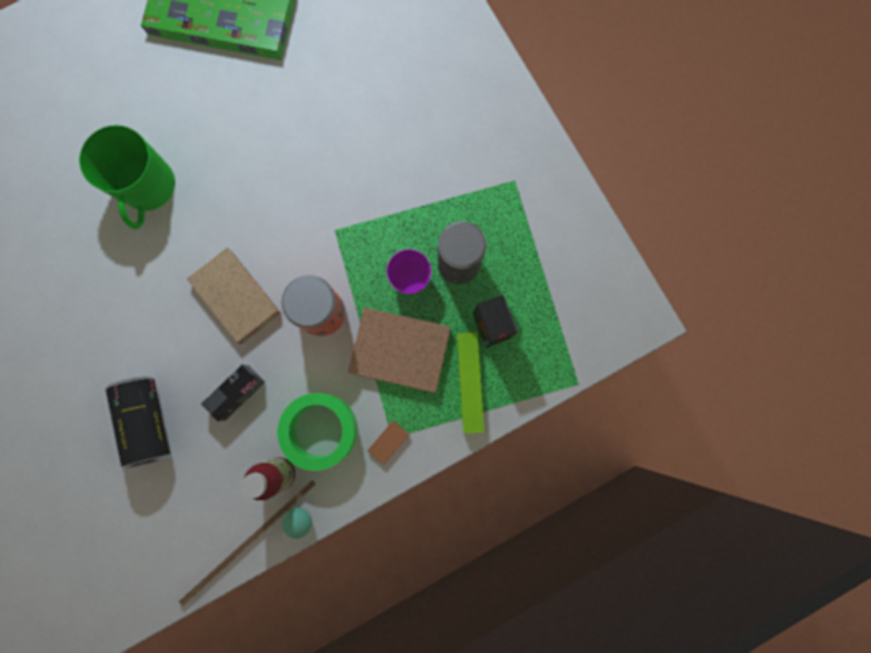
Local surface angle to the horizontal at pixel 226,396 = 0 deg
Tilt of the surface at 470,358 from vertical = 90 deg
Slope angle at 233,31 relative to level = 0 deg
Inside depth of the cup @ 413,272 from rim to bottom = 1.9in
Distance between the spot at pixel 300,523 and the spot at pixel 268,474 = 4.2in
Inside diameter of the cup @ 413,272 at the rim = 2.5in
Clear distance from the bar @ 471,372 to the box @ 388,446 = 3.1in
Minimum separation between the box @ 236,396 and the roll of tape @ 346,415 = 2.3in
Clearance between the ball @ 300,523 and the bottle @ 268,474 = 1.1in
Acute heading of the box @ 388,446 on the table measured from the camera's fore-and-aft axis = 38 deg
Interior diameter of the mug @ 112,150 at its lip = 3.8in
